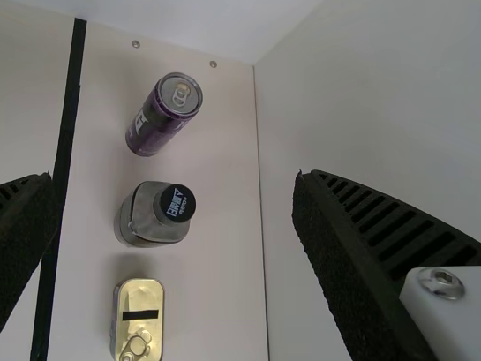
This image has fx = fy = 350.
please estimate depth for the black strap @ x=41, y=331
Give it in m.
0.40 metres
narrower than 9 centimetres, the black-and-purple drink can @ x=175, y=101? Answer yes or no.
yes
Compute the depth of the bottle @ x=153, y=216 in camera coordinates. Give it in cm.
35 centimetres
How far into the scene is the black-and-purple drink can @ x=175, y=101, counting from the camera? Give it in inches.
15 inches
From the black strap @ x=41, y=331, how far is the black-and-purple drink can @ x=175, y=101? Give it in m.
0.31 metres
